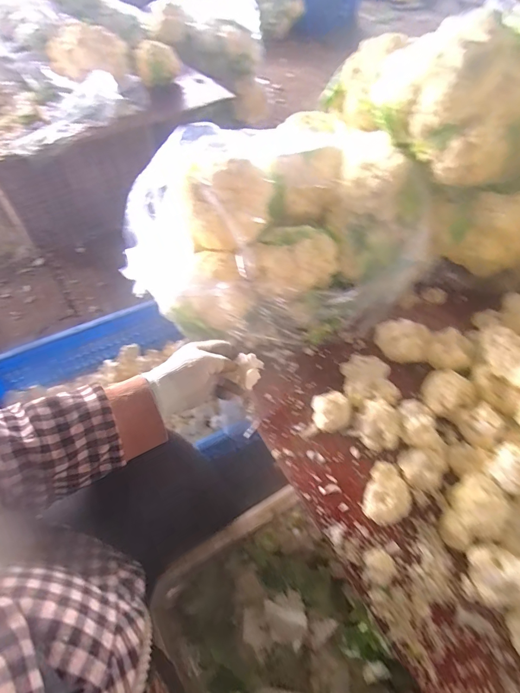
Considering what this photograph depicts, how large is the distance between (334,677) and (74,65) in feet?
5.121

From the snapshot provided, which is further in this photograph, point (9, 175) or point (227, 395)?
point (9, 175)

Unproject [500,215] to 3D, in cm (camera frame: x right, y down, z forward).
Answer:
(33.1, -18.1, 51.0)

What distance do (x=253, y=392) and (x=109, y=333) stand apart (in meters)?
0.391

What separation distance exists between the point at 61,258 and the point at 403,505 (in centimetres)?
134.4

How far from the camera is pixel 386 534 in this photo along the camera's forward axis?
0.480 meters

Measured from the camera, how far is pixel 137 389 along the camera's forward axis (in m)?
0.406

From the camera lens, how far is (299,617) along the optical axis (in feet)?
1.656

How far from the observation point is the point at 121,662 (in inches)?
9.79

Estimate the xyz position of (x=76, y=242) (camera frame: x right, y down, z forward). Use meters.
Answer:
(-0.675, -0.385, 1.371)

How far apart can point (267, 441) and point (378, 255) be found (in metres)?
0.353

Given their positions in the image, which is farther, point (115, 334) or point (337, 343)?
point (115, 334)

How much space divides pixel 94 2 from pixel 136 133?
1.687 ft

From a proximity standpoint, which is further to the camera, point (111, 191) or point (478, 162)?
point (111, 191)

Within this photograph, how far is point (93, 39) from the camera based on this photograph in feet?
3.500

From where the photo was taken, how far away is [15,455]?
1.079 feet

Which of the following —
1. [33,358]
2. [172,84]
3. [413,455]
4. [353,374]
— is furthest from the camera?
[172,84]

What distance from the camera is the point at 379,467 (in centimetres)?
48.9

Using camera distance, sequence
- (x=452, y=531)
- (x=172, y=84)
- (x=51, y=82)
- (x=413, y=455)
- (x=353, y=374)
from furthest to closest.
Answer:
(x=172, y=84)
(x=51, y=82)
(x=353, y=374)
(x=413, y=455)
(x=452, y=531)

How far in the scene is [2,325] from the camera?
1132 millimetres

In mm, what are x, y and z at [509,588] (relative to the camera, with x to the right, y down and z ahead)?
(268, 260, 399)

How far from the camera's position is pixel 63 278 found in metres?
1.273
